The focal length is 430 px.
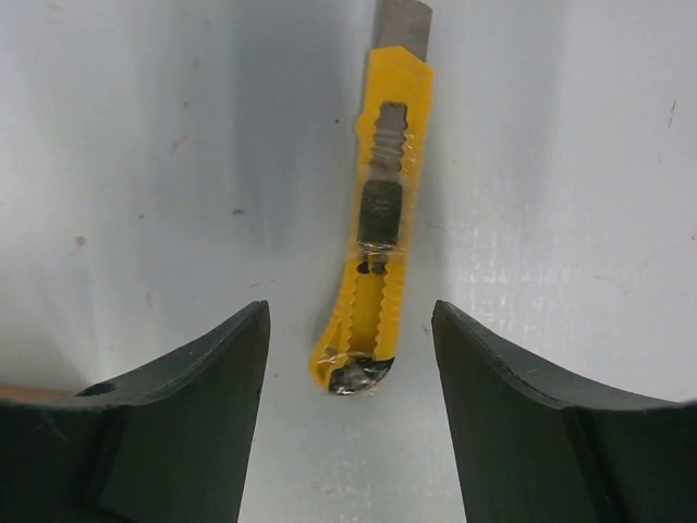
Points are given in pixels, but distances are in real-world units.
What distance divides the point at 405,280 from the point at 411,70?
0.248 feet

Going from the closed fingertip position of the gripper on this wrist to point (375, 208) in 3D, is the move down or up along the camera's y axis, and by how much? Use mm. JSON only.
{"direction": "up", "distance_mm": 36}

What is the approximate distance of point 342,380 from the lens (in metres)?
0.165

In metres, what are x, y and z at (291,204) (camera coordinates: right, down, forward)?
(-0.024, -0.023, 0.164)

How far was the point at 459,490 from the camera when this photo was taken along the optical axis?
18.5 centimetres

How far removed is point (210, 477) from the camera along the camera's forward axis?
0.303 ft

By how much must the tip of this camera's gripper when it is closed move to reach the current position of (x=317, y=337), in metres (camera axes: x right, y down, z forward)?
(-0.014, 0.013, 0.025)

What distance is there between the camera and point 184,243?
17.1cm

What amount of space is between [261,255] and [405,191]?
0.203 feet

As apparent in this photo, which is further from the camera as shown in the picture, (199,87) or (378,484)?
(378,484)

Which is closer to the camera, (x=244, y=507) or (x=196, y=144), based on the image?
(x=196, y=144)

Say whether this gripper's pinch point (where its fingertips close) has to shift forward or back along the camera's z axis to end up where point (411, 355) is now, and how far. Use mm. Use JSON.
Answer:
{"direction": "forward", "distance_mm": 24}

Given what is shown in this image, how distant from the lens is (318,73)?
0.503 feet

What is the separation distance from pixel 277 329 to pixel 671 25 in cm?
17.8

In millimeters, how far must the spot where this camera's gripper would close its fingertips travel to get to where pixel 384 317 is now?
17

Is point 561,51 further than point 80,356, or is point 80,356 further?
point 80,356

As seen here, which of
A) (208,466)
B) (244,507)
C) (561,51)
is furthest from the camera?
(244,507)

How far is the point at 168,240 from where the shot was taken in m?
0.171

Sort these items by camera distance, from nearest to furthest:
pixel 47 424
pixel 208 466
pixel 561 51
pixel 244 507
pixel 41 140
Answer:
1. pixel 47 424
2. pixel 208 466
3. pixel 561 51
4. pixel 41 140
5. pixel 244 507

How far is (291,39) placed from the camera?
0.152 metres

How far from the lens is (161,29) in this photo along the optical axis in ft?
0.506

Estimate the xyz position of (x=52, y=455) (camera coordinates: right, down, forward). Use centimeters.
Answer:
(-3.5, 2.2, 4.9)

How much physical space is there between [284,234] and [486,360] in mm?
99

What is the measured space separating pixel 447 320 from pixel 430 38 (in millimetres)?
98

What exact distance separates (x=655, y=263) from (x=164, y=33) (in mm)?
201

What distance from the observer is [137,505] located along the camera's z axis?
0.067 meters

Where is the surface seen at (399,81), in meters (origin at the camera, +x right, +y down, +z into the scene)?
(0.016, -0.062, 0.145)
